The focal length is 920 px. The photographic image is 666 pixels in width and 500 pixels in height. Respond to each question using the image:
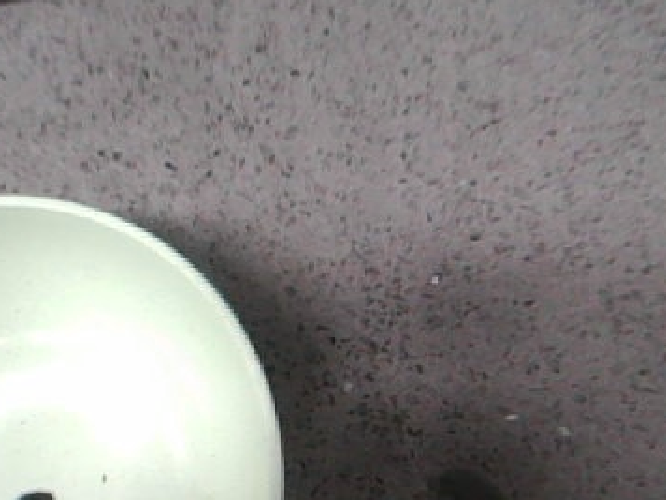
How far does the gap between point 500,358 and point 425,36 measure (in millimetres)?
104

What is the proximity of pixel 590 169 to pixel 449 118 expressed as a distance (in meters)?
0.043

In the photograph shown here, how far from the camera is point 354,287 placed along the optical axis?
269 mm

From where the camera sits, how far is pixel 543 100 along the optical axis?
11.43 inches

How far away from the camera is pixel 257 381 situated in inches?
8.02

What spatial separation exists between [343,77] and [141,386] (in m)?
0.114

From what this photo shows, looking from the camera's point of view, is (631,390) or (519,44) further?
(519,44)

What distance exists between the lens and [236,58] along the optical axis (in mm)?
293

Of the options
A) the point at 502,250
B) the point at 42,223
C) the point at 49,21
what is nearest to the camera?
the point at 42,223

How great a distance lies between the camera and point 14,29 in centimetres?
29.5

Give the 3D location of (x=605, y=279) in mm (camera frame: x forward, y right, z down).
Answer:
(272, 77, 9)

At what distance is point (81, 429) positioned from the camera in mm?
253

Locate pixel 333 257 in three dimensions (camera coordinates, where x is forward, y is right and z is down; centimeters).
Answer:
(27.2, 0.0, 0.2)

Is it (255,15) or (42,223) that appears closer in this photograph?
(42,223)

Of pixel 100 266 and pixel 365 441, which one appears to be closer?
pixel 100 266

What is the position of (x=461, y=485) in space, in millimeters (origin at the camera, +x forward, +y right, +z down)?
(112, 15, 28)

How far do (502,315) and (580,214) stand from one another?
1.52 inches

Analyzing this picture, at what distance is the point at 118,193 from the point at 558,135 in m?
0.133

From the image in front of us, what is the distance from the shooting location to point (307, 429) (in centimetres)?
25.6

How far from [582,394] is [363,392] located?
0.059 m

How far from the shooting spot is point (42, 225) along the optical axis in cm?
22.2

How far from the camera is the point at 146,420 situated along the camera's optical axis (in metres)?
0.252

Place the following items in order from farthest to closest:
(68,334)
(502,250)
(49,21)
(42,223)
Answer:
(49,21), (502,250), (68,334), (42,223)
